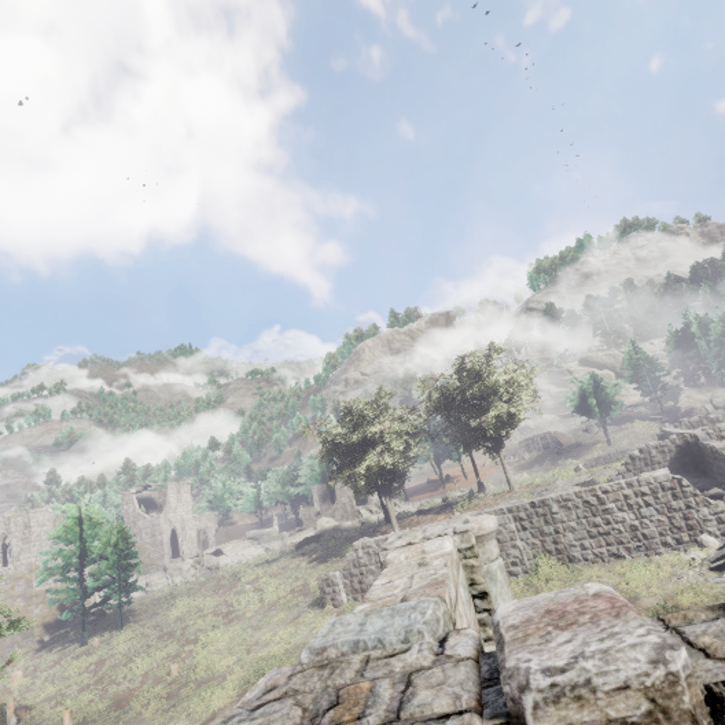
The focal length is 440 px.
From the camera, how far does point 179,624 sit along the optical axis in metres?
28.1

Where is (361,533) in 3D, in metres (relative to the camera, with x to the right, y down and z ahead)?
(0.02, 13.92, 34.40)

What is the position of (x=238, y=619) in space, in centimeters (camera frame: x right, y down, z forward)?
(-736, 1556, 2564)

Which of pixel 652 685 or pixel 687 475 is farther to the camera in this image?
pixel 687 475

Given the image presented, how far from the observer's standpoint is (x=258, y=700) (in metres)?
2.15

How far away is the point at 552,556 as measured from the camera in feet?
60.3

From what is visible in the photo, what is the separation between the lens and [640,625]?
1.51 meters

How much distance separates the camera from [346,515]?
53501mm

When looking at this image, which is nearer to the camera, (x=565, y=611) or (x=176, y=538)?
(x=565, y=611)

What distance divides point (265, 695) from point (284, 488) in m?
77.9

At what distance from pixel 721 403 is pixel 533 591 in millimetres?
45948

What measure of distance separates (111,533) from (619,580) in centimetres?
3394

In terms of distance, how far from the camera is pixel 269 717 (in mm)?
1941

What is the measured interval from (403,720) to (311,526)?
5423 cm

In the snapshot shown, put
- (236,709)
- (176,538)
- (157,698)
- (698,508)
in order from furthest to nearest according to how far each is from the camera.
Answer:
(176,538)
(157,698)
(698,508)
(236,709)

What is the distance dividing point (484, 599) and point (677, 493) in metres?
15.7

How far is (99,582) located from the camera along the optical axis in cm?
3106

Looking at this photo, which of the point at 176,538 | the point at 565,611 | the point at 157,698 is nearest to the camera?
the point at 565,611

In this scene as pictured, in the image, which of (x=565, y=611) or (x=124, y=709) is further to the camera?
(x=124, y=709)

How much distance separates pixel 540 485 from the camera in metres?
31.0

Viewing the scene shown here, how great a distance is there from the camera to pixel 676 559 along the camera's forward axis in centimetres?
1570

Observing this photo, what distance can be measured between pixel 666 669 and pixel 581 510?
63.9 ft

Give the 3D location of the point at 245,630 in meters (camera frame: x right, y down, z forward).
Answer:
(-6.42, 14.96, 23.61)
